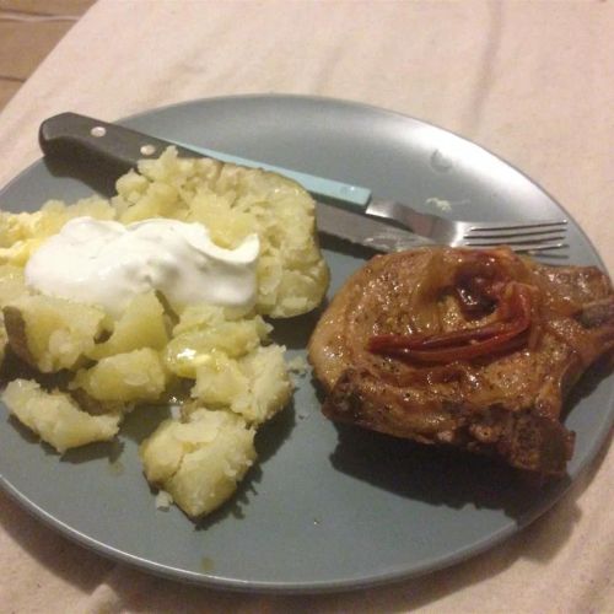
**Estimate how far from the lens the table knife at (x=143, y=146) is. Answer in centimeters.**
That's 56.8 centimeters.

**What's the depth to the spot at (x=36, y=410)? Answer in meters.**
Depth: 0.469 meters.

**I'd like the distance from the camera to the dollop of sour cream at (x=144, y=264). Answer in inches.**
The depth is 19.3 inches.

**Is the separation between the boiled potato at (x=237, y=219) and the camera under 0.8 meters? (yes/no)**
yes

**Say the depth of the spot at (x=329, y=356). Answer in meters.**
0.479 meters from the camera.

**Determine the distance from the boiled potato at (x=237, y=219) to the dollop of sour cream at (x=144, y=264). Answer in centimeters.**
Around 5.1 centimeters.

